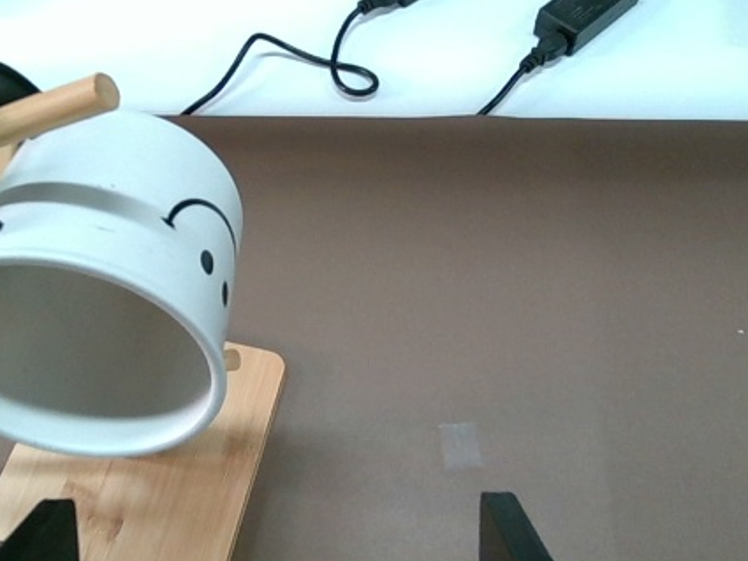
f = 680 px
### Tell me how to nudge the arm so it's aiming right at the white smiley metal cup at (76,370). [metres] Return JSON. Count right and up as positive.
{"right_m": -0.079, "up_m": 0.013}

### distance camera the white smiley metal cup at (76,370)
[metres] Return JSON.
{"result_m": 0.244}

